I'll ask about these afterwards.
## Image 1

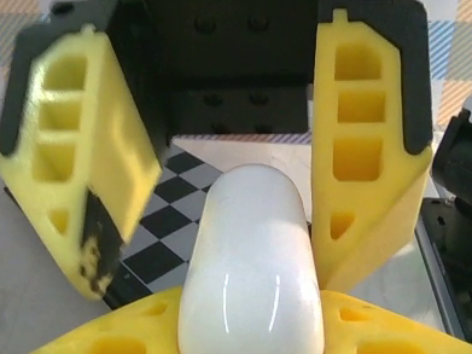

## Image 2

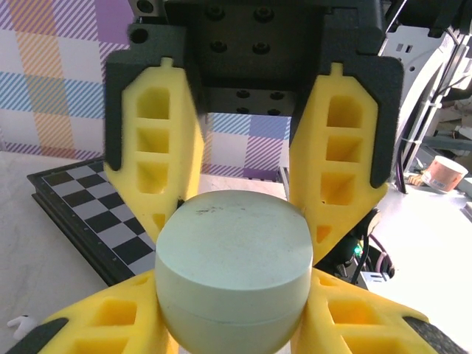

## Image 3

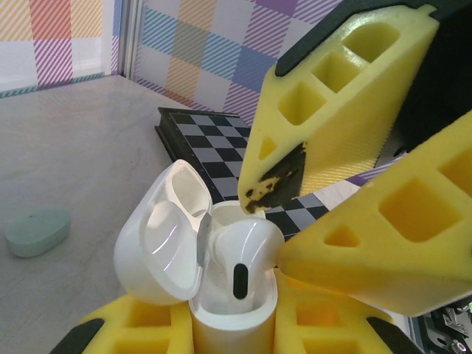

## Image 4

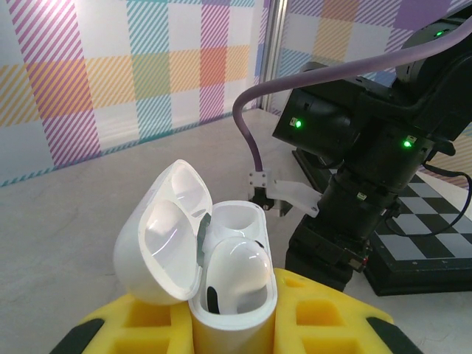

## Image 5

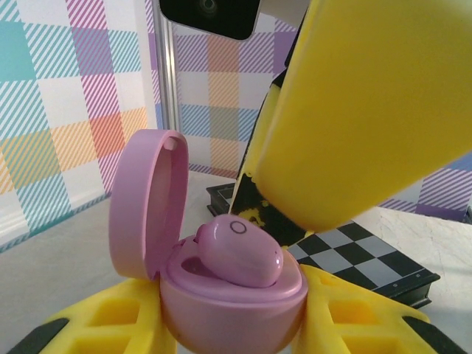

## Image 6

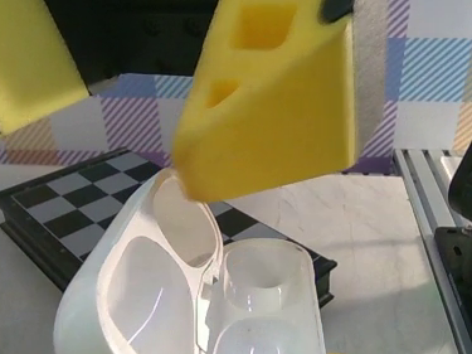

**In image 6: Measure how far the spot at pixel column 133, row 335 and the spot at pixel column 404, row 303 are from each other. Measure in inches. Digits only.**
16.8

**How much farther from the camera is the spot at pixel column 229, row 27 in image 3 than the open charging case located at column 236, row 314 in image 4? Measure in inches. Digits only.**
23.5

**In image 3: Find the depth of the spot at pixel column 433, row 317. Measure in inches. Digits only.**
14.4

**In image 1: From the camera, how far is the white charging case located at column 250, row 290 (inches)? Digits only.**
2.6

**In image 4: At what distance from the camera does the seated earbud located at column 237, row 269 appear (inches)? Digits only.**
2.6

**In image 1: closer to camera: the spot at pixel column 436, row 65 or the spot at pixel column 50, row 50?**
spot at pixel column 50, row 50

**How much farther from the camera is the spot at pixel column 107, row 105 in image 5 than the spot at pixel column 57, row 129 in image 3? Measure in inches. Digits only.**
7.2

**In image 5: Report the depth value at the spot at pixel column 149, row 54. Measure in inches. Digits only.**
29.3

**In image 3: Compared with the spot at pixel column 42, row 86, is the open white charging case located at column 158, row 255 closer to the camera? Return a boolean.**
true

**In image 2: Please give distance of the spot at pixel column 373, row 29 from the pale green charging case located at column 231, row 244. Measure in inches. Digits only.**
3.0

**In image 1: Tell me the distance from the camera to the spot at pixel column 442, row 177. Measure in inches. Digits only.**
16.1

